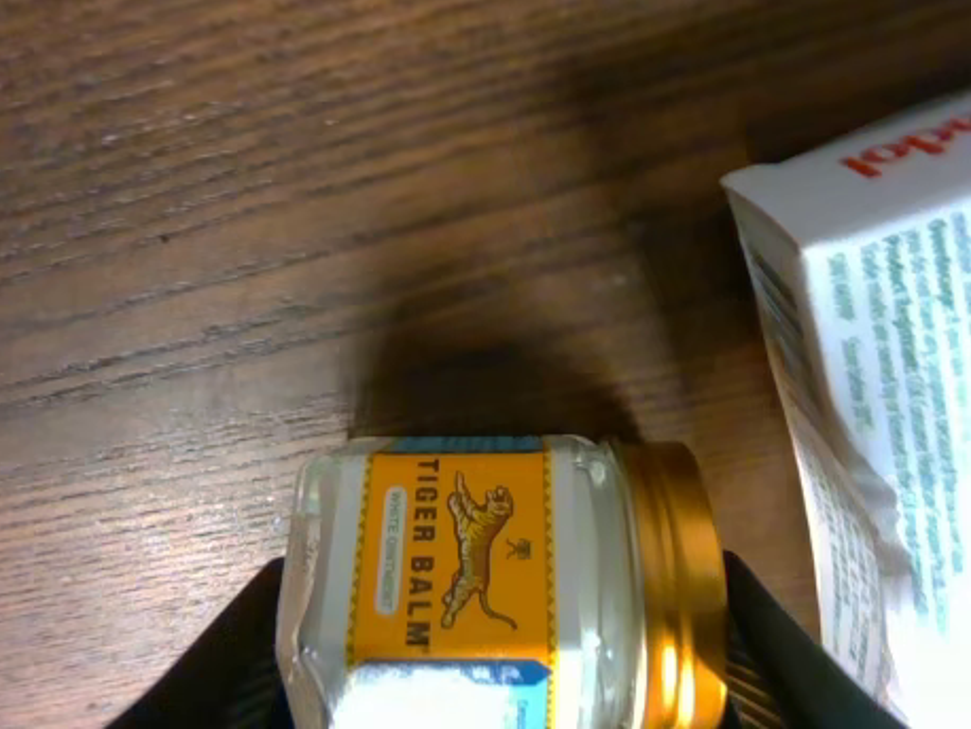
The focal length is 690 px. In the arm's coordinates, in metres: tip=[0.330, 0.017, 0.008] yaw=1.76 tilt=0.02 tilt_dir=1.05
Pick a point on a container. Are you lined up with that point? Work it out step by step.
Container: pixel (505, 581)
Spot straight below the gripper: (504, 500)
Error right in the image ≈ -0.001 m
Error up in the image ≈ 0.017 m (as if seen from straight overhead; perspective puts the point's pixel below the landing spot)
Image right, in the arm's axes = (cos(yaw), sin(yaw)) = (cos(1.76), sin(1.76)) = (-0.188, 0.982)
Image up, in the arm's axes = (-sin(yaw), cos(yaw)) = (-0.982, -0.188)
Move = error right · image right + error up · image up = -0.001 · (-0.188, 0.982) + 0.017 · (-0.982, -0.188) = (-0.017, -0.004) m
Goal = tip + move = (0.330, 0.017) + (-0.017, -0.004) = (0.313, 0.013) m
Distance to move = √((-0.017)² + (-0.004)²) = 0.017 m
Lined up (within 0.02 m)? 0.017 < 0.02, so yes
